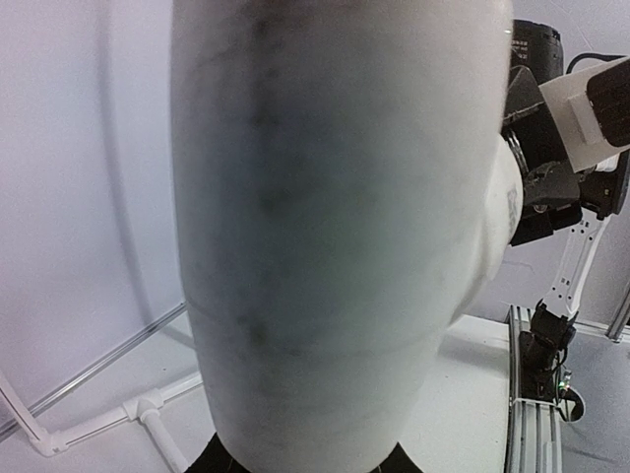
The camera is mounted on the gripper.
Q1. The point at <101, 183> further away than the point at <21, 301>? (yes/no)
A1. yes

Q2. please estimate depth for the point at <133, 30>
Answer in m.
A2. 0.490

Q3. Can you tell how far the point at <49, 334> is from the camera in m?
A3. 0.447

